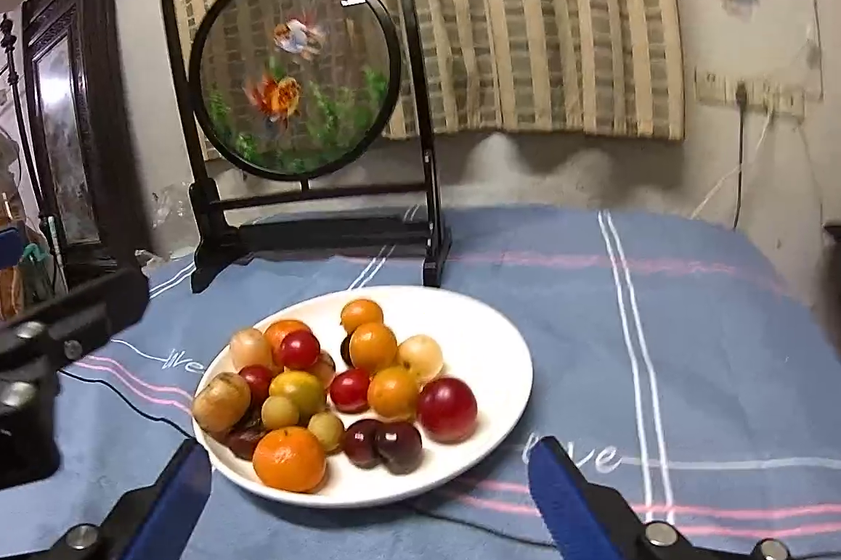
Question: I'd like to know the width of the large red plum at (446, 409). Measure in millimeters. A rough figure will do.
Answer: about 39 millimeters

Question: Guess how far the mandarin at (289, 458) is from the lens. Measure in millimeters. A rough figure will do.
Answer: about 249 millimeters

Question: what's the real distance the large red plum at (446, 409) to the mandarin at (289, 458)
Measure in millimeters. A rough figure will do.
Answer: about 100 millimeters

